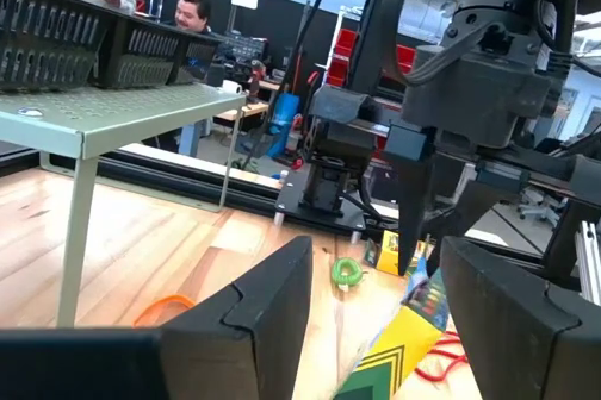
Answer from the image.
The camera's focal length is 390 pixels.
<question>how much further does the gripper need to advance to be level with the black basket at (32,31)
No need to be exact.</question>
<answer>It's 11 cm.</answer>
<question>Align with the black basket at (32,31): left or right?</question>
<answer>Looks like left.</answer>
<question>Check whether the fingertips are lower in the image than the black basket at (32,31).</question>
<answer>Yes.</answer>
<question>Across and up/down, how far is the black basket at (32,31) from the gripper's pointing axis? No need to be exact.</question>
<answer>Move the gripper 16 cm left and 6 cm up.</answer>
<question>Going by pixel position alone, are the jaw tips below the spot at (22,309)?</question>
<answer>No.</answer>
